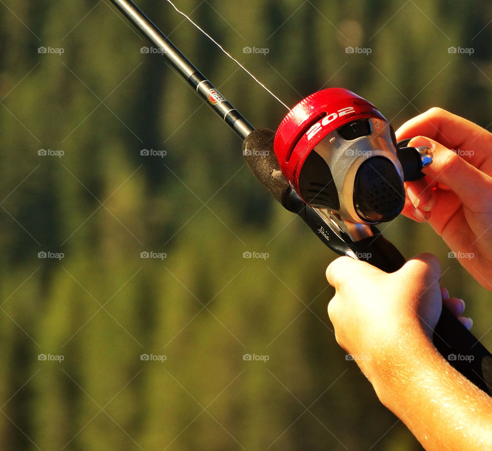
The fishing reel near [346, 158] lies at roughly 471 millimeters from the camera.
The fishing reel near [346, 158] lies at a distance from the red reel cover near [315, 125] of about 29 millimeters.
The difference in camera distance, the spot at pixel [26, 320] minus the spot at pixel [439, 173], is 206 millimeters.
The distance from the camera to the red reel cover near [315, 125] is 479 millimeters.
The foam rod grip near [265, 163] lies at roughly 553 millimeters from the camera.
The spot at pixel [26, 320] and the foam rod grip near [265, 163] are 306 millimeters apart.
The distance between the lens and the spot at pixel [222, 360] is 710 millimeters.
